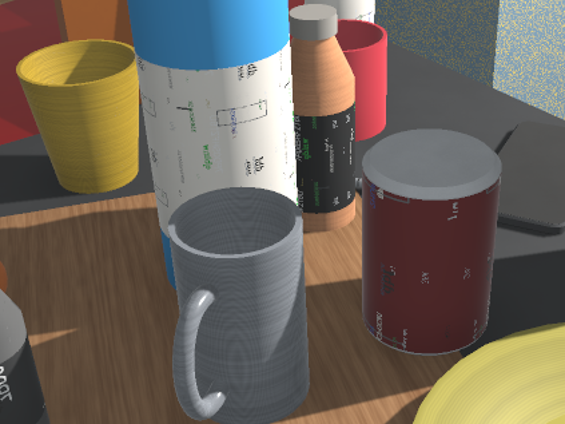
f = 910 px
the spot at pixel (x=461, y=159) or the spot at pixel (x=450, y=122) in front:
spot at pixel (x=461, y=159)
the can near (x=428, y=240) or the spot at pixel (x=333, y=137) in front:
can near (x=428, y=240)
the spot at pixel (x=508, y=218) or the spot at pixel (x=242, y=404) in front:
spot at pixel (x=242, y=404)
range to the mug near (x=239, y=306) (cm):
43.2
